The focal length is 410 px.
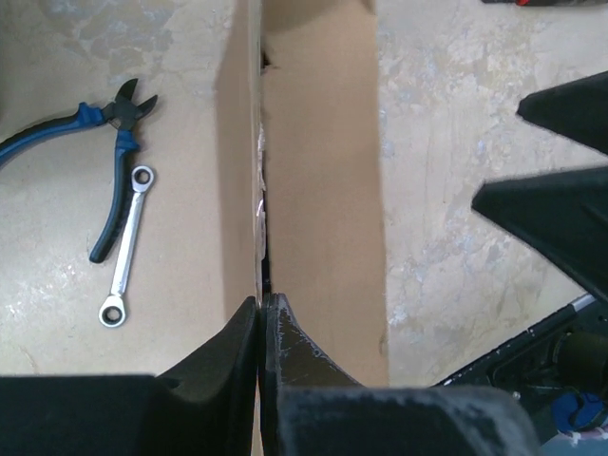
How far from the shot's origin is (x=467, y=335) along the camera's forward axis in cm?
43.7

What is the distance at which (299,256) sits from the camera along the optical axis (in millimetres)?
193

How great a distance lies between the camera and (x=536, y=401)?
451 mm

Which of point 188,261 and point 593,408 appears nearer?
point 188,261

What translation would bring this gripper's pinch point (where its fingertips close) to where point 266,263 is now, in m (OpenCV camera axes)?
(-0.004, -0.009, 0.039)

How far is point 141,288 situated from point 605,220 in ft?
1.07

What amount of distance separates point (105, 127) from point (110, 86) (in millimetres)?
35

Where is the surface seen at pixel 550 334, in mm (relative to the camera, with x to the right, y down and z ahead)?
(269, 117, 451)

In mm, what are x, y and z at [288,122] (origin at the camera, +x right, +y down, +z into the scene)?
(-7, -48, 187)

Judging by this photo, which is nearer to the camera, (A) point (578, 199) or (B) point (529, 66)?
(A) point (578, 199)

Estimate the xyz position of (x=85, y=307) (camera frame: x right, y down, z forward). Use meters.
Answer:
(-0.184, 0.067, 0.336)

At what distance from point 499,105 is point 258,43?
0.35 meters

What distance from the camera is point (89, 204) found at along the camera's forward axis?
1.097ft

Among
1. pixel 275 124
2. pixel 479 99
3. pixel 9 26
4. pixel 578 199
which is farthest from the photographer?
pixel 479 99

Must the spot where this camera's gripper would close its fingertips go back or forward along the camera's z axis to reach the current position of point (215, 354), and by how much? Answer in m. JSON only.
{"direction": "back", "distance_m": 0.059}

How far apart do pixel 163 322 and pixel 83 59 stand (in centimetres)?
23.2

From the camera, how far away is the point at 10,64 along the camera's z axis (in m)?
0.32

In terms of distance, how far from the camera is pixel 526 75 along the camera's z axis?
0.45 meters

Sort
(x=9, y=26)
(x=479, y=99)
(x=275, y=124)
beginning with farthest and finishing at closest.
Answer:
(x=479, y=99)
(x=9, y=26)
(x=275, y=124)

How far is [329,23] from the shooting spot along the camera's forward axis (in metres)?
0.19

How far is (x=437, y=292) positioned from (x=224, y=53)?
310 mm

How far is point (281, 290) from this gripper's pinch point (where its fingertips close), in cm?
4.4

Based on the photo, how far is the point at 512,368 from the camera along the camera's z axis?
0.44m

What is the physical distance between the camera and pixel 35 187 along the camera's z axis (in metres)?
0.32

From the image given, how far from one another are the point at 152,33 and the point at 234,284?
22.9cm

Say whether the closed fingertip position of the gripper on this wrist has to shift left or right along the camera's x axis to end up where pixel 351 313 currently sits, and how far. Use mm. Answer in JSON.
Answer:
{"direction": "right", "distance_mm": 37}

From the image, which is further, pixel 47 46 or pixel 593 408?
pixel 593 408
